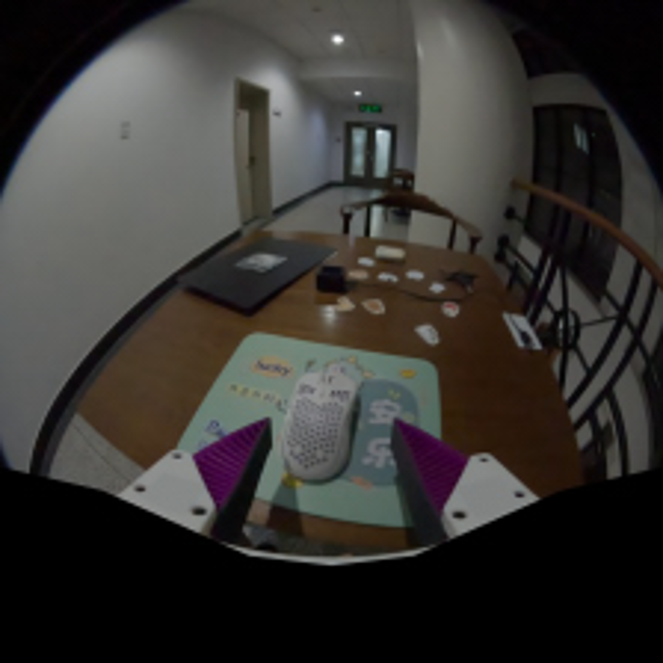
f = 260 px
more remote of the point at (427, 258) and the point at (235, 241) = the point at (235, 241)
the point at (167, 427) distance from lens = 23 centimetres
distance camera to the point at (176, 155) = 146 centimetres
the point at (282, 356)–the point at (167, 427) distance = 18 centimetres
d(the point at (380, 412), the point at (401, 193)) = 130 centimetres
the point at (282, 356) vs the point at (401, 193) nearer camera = the point at (282, 356)
